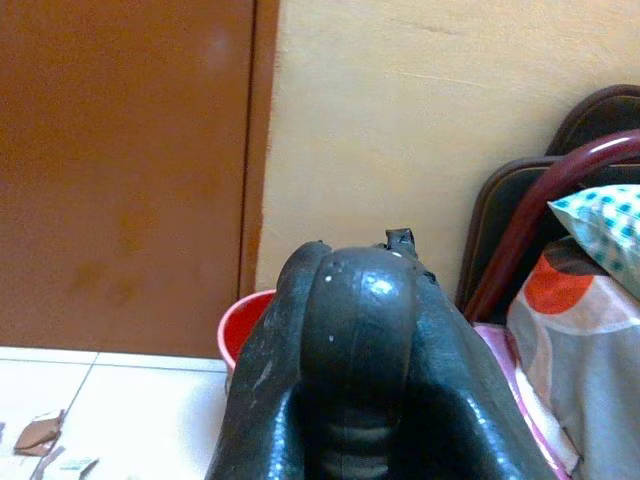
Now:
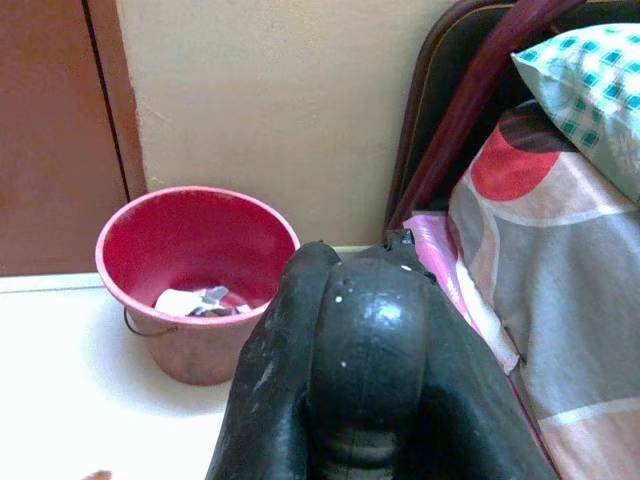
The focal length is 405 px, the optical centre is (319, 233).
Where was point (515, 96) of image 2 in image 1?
[555, 233]
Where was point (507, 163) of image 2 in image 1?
[552, 283]
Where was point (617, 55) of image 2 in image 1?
[628, 206]
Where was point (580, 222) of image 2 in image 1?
[616, 331]
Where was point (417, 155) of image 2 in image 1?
[477, 276]
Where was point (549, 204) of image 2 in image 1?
[589, 316]
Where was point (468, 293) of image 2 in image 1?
[527, 397]
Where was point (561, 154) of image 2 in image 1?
[595, 277]
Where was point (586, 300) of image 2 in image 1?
[630, 399]
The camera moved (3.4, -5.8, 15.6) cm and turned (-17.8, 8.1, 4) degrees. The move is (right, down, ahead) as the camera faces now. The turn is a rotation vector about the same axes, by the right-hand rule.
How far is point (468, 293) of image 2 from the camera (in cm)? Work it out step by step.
Match in image 1: (527, 397)
Lens distortion: small
With the camera's turn undone = (527, 397) rotated by (17.8, -8.1, -4) degrees = (454, 247)
Shift in y = 247 − 293 = -46 px
Pixels from centre = 247 − 233 = 14 px
Depth = (focal length × move down − pixels from centre × move ahead) ÷ shift = (405 × (-5.8) − 14 × 15.6) ÷ (-46) = (-2349 − 218.4) ÷ (-46) = -2567.4 ÷ (-46) = 55.8 cm
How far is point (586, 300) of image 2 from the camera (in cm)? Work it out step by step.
Match in image 1: (630, 399)
Lens distortion: small
With the camera's turn undone = (630, 399) rotated by (17.8, -8.1, -4) degrees = (537, 240)
Shift in y = 240 − 300 = -60 px
Pixels from centre = 240 − 233 = 7 px
Depth = (focal length × move down − pixels from centre × move ahead) ÷ shift = (405 × (-5.8) − 7 × 15.6) ÷ (-60) = (-2349 − 109.2) ÷ (-60) = -2458.2 ÷ (-60) = 41.0 cm
